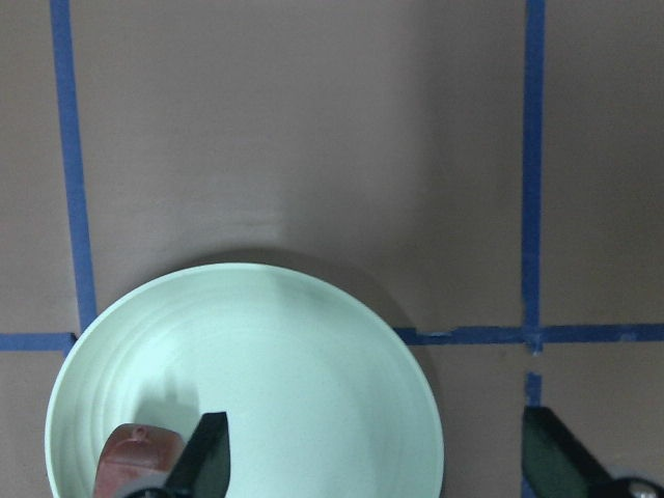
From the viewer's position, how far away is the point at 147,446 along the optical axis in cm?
22.6

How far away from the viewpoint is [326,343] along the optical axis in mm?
255

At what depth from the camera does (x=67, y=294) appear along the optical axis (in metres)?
0.258

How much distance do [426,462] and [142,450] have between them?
139mm

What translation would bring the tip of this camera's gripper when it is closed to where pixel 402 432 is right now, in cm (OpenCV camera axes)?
(2.3, 3.8, 9.4)

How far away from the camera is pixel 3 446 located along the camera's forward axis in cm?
26.8

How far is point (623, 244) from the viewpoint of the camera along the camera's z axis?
0.255 m

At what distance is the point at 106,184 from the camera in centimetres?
25.1

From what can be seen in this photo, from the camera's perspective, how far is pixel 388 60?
24.4cm

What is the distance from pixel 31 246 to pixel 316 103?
6.64 inches

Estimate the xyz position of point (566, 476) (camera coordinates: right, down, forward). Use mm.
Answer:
(57, 55, 117)

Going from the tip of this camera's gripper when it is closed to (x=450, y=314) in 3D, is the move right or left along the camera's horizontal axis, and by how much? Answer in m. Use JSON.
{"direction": "right", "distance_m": 0.050}

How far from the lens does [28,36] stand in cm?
24.2

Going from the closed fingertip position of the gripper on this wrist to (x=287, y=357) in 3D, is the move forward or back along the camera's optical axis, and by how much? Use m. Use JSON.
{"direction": "forward", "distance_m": 0.096}

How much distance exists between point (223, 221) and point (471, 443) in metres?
0.183

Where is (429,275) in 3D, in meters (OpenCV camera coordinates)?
(0.050, 0.013, 0.257)

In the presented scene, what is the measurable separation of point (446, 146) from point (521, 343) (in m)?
0.114

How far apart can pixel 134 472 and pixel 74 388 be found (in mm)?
54

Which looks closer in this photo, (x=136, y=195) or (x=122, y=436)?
(x=122, y=436)

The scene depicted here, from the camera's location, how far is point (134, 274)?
256mm

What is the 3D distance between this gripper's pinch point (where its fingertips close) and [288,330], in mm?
102

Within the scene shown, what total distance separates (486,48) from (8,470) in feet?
1.135

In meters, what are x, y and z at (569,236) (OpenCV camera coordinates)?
(0.124, -0.008, 0.254)
